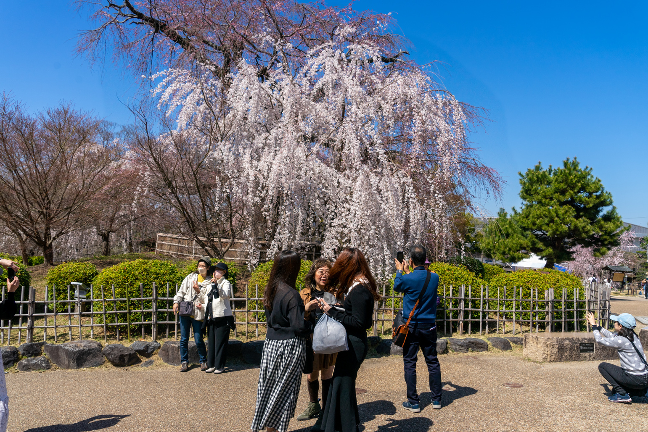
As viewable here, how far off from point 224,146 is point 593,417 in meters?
8.33

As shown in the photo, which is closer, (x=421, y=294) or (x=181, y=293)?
(x=421, y=294)

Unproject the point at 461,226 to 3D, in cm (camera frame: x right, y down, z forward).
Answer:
(441, 33, 1343)

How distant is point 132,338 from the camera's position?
686 centimetres

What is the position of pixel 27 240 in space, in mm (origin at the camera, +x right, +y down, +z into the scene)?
(-9774, 795, 13952)

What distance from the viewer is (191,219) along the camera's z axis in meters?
9.83

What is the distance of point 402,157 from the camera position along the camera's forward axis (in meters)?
10.0

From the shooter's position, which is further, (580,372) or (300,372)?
(580,372)

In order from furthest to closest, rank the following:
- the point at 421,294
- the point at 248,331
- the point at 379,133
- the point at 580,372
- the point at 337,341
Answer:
the point at 379,133 → the point at 248,331 → the point at 580,372 → the point at 421,294 → the point at 337,341

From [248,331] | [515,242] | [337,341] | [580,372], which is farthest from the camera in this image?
[515,242]

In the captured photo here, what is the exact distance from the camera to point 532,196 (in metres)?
25.7

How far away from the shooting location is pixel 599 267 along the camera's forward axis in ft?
88.0

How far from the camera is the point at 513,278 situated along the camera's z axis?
27.5 ft

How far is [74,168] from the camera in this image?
12.7 meters

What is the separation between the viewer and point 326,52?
10.3 meters

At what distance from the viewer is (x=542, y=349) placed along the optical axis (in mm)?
6313

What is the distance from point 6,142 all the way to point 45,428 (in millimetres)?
10360

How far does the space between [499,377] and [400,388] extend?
4.79 feet

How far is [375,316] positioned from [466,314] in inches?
88.6

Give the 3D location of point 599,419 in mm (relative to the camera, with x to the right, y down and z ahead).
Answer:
(2680, 1981, 4097)

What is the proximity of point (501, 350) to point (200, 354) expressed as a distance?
4.92 metres

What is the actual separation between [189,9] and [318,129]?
170 inches

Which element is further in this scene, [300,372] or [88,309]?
[88,309]
